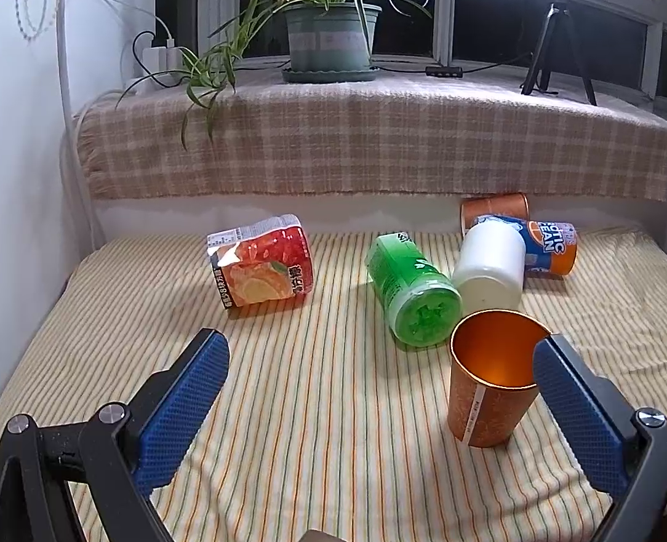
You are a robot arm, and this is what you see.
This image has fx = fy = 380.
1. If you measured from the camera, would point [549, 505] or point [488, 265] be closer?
point [549, 505]
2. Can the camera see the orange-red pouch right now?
yes
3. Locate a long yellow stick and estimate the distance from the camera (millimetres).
no long yellow stick in view
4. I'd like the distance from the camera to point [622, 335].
about 321 millimeters
